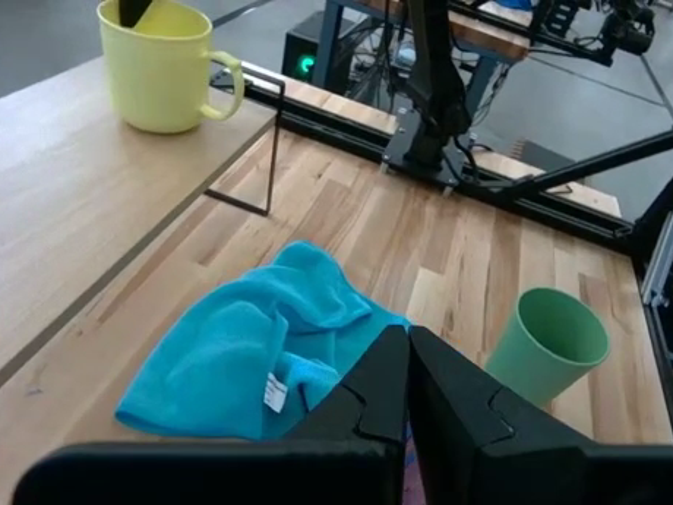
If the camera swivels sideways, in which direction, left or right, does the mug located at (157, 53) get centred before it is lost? Left.
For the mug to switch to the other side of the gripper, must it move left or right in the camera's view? Right.
